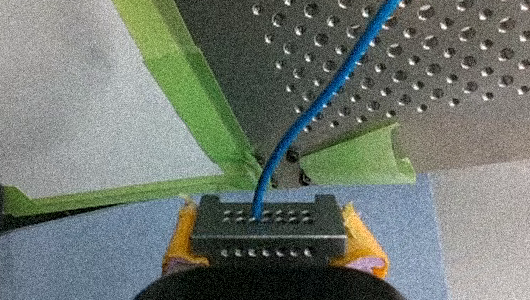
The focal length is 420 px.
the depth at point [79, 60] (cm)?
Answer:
30.9 centimetres
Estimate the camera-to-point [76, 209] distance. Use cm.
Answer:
47.6 centimetres
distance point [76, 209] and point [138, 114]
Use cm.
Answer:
19.8 centimetres
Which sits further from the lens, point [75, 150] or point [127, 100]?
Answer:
Point [75, 150]
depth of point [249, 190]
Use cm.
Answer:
39.8 centimetres
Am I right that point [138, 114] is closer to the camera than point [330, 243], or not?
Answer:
No
